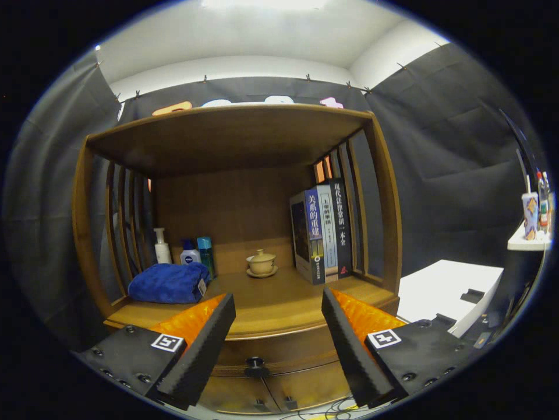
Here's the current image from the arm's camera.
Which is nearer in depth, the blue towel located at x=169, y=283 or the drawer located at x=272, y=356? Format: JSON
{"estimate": "drawer"}
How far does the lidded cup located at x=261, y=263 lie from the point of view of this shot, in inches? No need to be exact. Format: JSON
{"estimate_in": 20}
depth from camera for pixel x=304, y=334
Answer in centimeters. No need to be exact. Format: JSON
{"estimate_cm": 23}
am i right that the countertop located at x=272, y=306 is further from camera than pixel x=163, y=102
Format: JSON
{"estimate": false}
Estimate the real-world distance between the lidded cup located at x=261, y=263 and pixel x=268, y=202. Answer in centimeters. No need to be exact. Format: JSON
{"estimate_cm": 24}
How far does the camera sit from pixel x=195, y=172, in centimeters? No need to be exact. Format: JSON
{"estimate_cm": 57}
